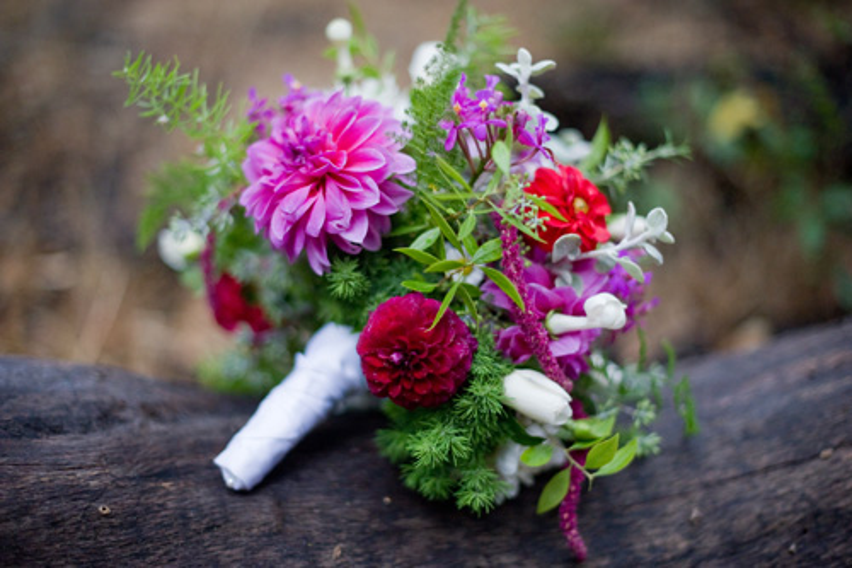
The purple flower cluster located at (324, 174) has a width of 9.4cm.
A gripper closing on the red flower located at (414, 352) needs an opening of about 5.7cm.
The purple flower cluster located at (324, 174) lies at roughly 48.3cm from the camera.
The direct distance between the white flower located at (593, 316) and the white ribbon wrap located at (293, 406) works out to 18.0cm.
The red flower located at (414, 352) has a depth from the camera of 46.2cm.
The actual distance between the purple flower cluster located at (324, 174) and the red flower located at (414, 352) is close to 10.7cm.
